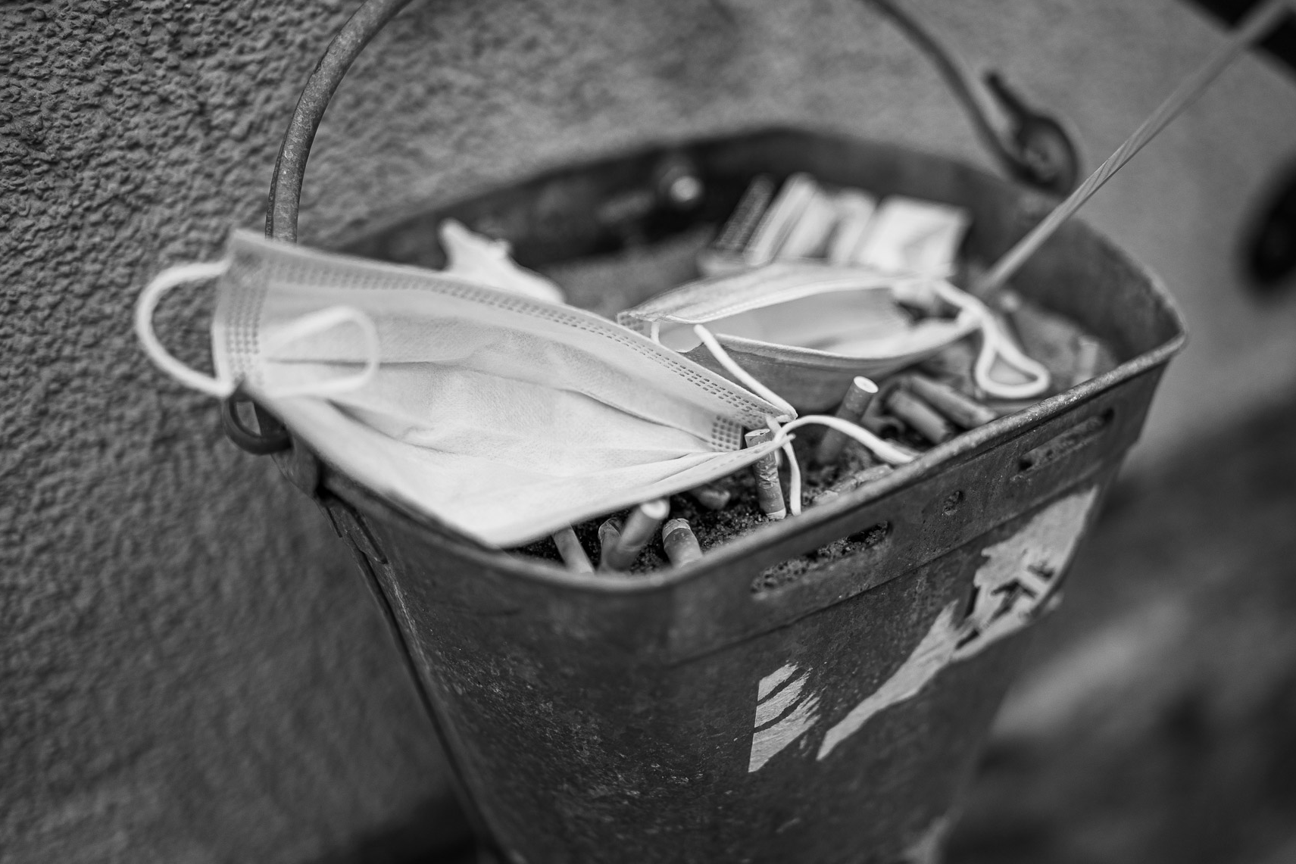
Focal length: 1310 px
How wide is the cigarette butt @ (951, 402), so I know how far to open the claw in metres?
0.008 m

how long is the white surgical face mask @ (461, 389)
I need it in metres.
0.167 m

Which is farther away in this picture, the bucket rim or the cigarette butt @ (951, 402)?
the cigarette butt

Give an estimate of the distance between the bucket rim @ (813, 514) and the cigarette butt @ (951, 402). I need it in metres.
0.100 m

Give me the range from the camera to the white surgical face mask @ (461, 389). I need it in metres.
0.344 m

What's the depth to the mask ear loop @ (798, 421) in metres?
0.349 m

